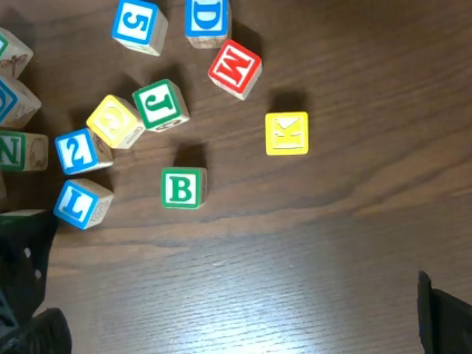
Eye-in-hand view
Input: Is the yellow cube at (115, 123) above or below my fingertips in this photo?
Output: above
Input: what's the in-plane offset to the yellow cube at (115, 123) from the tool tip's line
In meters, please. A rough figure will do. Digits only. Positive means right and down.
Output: (-0.09, -0.01)
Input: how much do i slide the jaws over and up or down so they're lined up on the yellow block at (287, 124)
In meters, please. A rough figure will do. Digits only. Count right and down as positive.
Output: (+0.04, -0.01)
